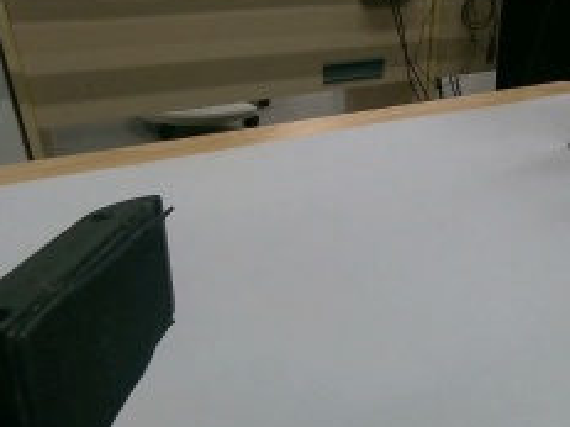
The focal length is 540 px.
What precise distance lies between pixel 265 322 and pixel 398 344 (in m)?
0.066

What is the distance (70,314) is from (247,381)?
17.7cm

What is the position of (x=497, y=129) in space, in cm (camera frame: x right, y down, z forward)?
(20.3, -8.0, 48.6)

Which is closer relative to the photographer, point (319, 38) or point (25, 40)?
point (25, 40)

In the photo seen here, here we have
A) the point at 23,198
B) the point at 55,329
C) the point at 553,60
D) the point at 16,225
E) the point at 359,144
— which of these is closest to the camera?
the point at 55,329

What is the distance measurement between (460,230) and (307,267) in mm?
104

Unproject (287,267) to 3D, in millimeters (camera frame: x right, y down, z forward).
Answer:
(3, 30, 309)

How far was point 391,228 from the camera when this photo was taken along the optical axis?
340mm

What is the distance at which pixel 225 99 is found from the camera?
1.553 meters

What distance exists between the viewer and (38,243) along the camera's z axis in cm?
34.8

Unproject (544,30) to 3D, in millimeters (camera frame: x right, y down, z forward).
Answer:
(686, -484, 1312)

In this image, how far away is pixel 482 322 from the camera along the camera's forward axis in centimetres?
25.6

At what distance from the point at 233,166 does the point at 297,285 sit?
0.169m

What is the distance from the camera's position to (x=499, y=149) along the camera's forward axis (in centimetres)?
44.6

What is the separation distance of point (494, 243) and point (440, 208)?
51mm

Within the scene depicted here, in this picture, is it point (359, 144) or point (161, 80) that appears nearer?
point (359, 144)

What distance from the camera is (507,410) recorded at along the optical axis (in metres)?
0.209

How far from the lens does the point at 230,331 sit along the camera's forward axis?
0.265 m

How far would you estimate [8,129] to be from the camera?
1.373m

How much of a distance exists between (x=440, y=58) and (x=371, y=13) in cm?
30.8

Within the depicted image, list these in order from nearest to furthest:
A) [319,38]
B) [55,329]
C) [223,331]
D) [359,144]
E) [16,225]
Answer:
[55,329]
[223,331]
[16,225]
[359,144]
[319,38]

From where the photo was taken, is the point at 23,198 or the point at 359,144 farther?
the point at 359,144

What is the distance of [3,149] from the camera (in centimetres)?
138.9
